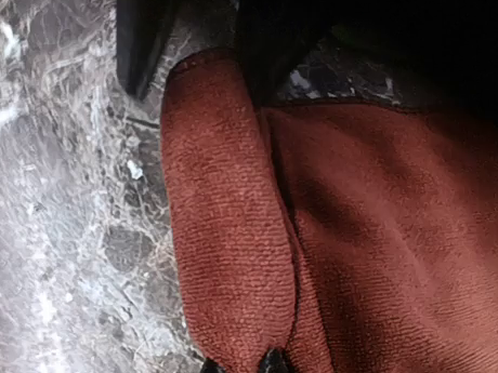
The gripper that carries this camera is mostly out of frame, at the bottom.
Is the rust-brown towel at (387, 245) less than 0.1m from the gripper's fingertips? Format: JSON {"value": true}
